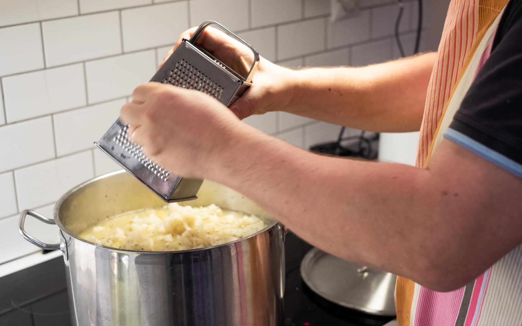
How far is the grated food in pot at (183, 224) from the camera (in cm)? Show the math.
Endpoints: (79, 236), (263, 221)
Actual span ≈ 26.8 cm
Span in pixels = √((263 - 79)² + (236 - 221)²) = 185 px
Focal length ≈ 530 px
Distance from the camera = focal length · actual span / span in pixels = 530 · 26.8 / 185 = 76.8 cm
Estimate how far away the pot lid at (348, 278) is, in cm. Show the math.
Endpoints: (299, 267), (394, 298)
Actual span ≈ 18.2 cm
Span in pixels = √((394 - 299)² + (298 - 267)²) = 100 px
Distance from the camera = focal length · actual span / span in pixels = 530 · 18.2 / 100 = 96.5 cm
